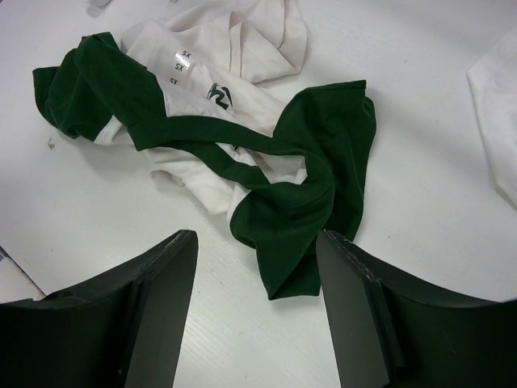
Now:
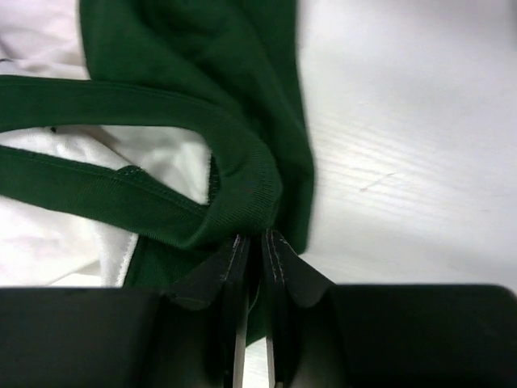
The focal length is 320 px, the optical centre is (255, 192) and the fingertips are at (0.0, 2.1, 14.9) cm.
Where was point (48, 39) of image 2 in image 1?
[255, 120]
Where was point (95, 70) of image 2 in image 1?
[277, 135]
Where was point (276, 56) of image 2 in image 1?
[356, 154]
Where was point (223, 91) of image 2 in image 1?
[327, 158]
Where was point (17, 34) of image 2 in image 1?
[242, 115]
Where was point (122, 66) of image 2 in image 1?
[291, 137]
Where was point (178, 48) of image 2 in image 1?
[314, 137]
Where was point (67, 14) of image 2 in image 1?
[267, 114]
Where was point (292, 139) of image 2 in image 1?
[354, 192]
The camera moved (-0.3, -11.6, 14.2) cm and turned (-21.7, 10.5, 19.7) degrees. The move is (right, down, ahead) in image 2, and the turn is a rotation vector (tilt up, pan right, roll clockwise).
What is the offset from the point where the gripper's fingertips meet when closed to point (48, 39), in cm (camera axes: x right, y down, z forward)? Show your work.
Same point in image 1: (255, 120)
Lens distortion: small
Corrected for the turn = (255, 120) rotated by (21.7, -10.5, -19.7) degrees = (137, -12)
Parallax in x = 137 - 48 = 89 px
Pixels from centre = 137 - 255 = -118 px
Depth = (focal length * move right - pixels from centre * move ahead) / parallax = (320 * (-0.3) - (-118) * 14.2) / 89 = (-96 - (-1675.6)) / 89 = 1579.6 / 89 = 17.7 cm
Right of the camera: about -11.6 cm
Down from the camera: about -8.7 cm
From the fingertips = (right, down, depth) - fingertips = (-11.6, -8.7, 17.7) - (0.0, 2.1, 14.9) = (-11.6, -10.8, 2.8) cm
Would the fingertips close on that exact spot? no
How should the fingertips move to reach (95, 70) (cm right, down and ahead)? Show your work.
Same point in image 1: (277, 135)
Lens distortion: small
Corrected for the turn = (277, 135) rotated by (21.7, -10.5, -19.7) degrees = (170, 0)
Parallax in x = 170 - 95 = 75 px
Pixels from centre = 170 - 255 = -85 px
Depth = (focal length * move right - pixels from centre * move ahead) / parallax = (320 * (-0.3) - (-85) * 14.2) / 75 = (-96 - (-1207)) / 75 = 1111 / 75 = 14.8 cm
Right of the camera = (x - centre x) * depth / focal length = (95 - 255) * 14.8 / 320 = -7.4 cm
Down from the camera = (y - centre y) * depth / focal length = (70 - 192) * 14.8 / 320 = -5.6 cm
From the fingertips = (right, down, depth) - fingertips = (-7.4, -5.6, 14.8) - (0.0, 2.1, 14.9) = (-7.4, -7.7, -0.1) cm
Would the fingertips close on that exact spot? no
